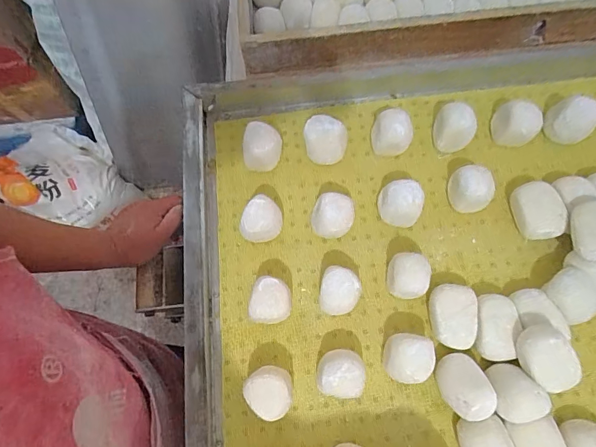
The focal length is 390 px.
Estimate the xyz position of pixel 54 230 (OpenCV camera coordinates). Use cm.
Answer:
(-26.8, 0.8, 43.0)

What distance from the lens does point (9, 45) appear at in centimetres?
100.8

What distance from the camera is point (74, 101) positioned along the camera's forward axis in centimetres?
119.7

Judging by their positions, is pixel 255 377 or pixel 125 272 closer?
pixel 255 377

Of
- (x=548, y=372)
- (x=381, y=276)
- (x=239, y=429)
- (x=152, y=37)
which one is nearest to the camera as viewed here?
(x=548, y=372)

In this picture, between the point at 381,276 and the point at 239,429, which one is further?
the point at 381,276

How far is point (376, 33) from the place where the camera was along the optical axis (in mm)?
621

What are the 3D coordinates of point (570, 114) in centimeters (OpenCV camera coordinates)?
(36.8, -14.8, 52.8)

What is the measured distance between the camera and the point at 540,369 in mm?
424

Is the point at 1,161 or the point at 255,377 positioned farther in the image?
the point at 1,161

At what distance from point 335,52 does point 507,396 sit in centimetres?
54.5

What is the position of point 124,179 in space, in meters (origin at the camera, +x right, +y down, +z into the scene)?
(-0.601, -0.153, 1.356)

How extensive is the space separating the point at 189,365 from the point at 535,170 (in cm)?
53.2

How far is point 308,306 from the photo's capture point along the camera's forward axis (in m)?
0.514

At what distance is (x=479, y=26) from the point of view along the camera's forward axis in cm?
62.8

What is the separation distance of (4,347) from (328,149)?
41.4cm

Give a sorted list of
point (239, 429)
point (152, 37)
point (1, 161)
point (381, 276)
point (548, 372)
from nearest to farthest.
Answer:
point (548, 372), point (239, 429), point (381, 276), point (152, 37), point (1, 161)

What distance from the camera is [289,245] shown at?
53.9 centimetres

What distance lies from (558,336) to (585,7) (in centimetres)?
52.0

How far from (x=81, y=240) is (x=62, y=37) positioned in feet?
2.895

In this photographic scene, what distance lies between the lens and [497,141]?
0.549m

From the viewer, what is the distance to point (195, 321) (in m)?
0.461

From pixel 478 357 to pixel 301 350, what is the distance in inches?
8.45
